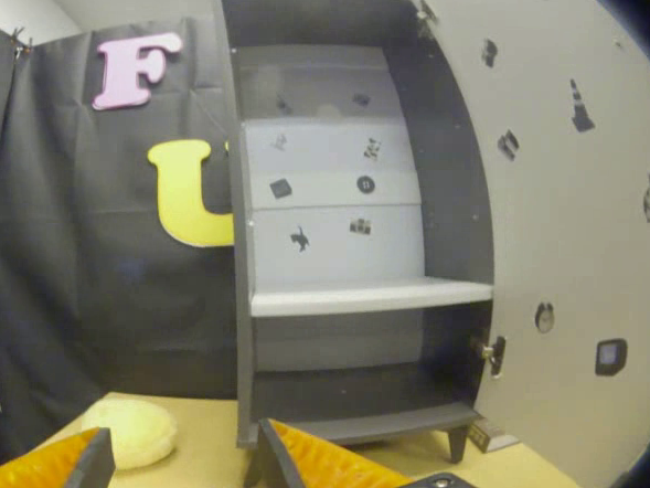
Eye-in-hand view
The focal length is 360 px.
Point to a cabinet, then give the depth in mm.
(353, 216), 756 mm
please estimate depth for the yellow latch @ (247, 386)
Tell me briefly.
I don't see the yellow latch anywhere in the frame.
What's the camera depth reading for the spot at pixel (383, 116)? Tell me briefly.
785 mm or so.
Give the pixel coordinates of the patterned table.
I can't tell, because I don't see any patterned table.
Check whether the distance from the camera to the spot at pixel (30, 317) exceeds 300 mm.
yes
